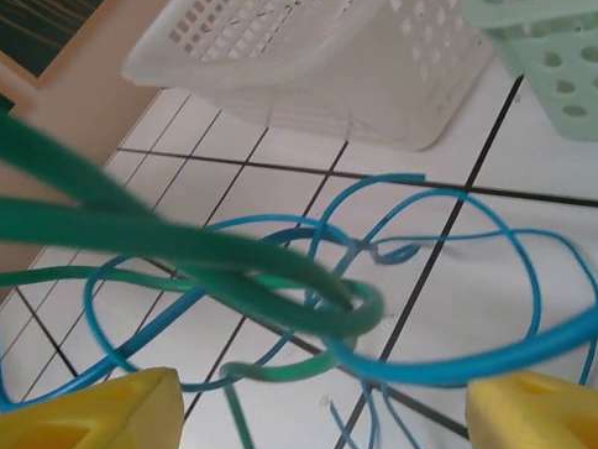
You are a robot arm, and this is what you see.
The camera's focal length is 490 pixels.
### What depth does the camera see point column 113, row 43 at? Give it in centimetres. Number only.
67.4

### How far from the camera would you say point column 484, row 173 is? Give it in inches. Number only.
9.0

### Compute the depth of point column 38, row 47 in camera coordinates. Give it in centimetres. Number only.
62.2

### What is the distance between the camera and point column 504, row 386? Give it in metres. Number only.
0.079

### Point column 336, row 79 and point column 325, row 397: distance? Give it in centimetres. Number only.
13.7

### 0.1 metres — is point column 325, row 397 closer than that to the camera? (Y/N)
N

